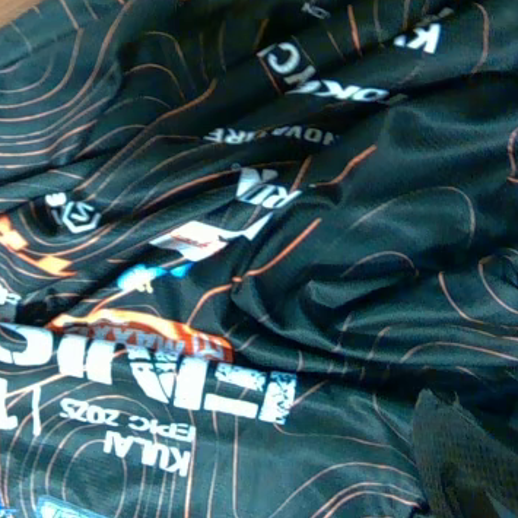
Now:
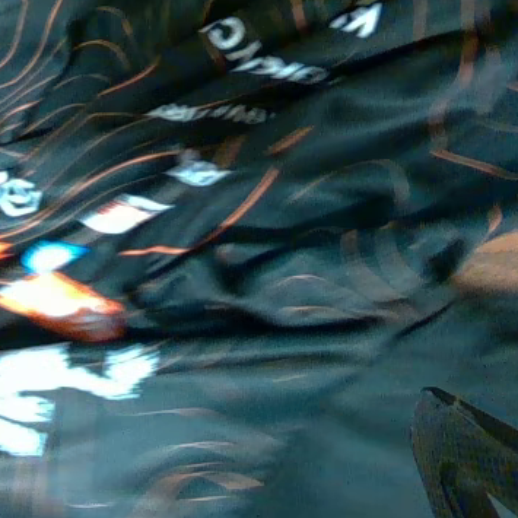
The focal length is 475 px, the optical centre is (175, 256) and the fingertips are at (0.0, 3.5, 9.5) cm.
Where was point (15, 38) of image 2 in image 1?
[69, 64]
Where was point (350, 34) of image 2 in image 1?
[410, 55]
